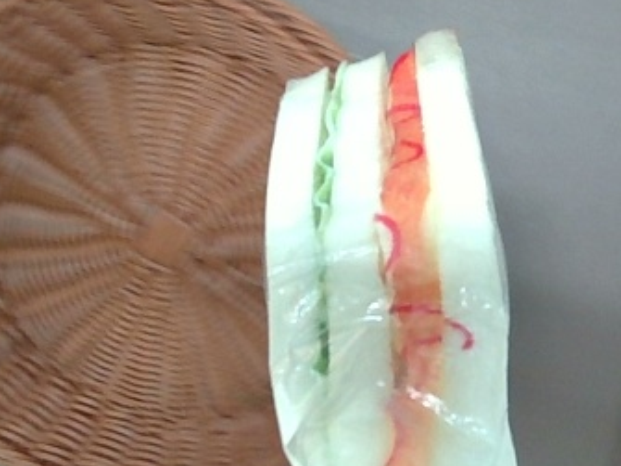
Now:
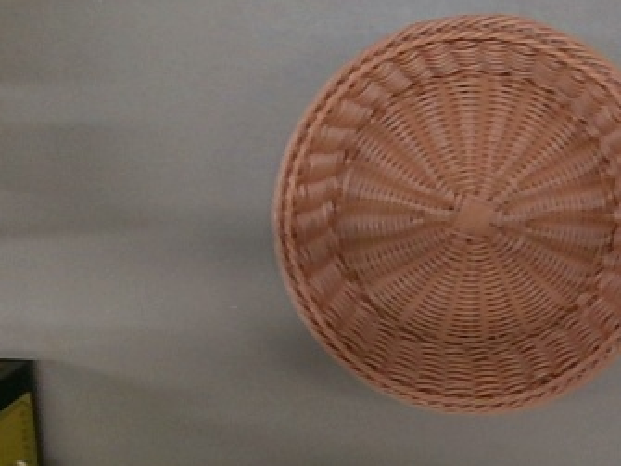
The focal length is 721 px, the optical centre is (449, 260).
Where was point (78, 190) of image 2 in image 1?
out of view
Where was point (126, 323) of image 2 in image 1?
out of view
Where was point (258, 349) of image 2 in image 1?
out of view
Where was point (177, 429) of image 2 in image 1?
out of view
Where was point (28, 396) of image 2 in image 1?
out of view
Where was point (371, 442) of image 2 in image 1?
out of view
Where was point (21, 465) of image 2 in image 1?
out of view
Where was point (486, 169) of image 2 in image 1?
[193, 179]
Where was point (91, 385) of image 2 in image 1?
out of view
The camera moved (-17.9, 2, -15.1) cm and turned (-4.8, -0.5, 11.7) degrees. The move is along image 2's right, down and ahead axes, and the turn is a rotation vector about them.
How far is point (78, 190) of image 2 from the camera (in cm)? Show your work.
Match in image 1: out of view, so can't triangulate
Depth ~ 57.0 cm
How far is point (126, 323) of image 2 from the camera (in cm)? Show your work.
Match in image 1: out of view, so can't triangulate
Depth ~ 59.6 cm
